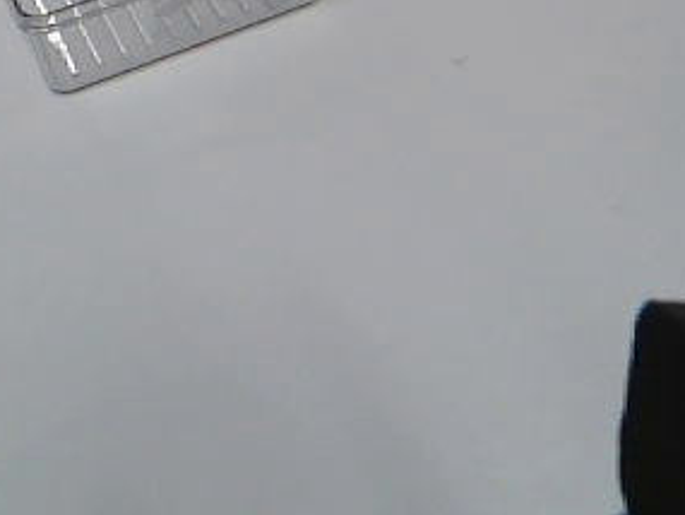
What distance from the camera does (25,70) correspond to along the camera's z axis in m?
0.47

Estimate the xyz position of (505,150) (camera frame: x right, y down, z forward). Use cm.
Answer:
(6.1, -4.0, 45.2)

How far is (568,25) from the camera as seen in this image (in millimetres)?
487

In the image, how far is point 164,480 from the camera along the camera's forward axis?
378 millimetres

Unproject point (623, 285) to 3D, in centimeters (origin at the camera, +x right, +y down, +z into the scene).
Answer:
(9.5, 0.8, 42.3)

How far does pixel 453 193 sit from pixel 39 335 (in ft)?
0.51

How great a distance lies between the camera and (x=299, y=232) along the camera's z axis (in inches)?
16.89

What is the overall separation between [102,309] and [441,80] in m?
0.16

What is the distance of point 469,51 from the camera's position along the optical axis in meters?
0.48

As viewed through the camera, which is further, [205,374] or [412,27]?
[412,27]

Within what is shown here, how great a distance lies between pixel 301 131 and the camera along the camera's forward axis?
0.45 meters

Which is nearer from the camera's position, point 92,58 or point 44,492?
point 44,492

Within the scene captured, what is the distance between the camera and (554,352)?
0.41 m

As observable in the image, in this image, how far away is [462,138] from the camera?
454 millimetres

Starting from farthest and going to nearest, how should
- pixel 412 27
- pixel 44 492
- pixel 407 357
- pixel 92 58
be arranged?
pixel 412 27, pixel 92 58, pixel 407 357, pixel 44 492

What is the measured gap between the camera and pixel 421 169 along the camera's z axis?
44.6cm

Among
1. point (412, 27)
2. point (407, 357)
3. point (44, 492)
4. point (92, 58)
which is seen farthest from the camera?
point (412, 27)

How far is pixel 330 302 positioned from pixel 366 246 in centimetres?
2.6

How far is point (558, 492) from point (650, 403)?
0.27m

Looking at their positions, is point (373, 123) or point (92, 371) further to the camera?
point (373, 123)

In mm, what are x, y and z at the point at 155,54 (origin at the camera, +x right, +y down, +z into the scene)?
(-75, -81, 465)

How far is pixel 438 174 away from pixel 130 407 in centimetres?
14.2

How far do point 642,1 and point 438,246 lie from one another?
0.15 m
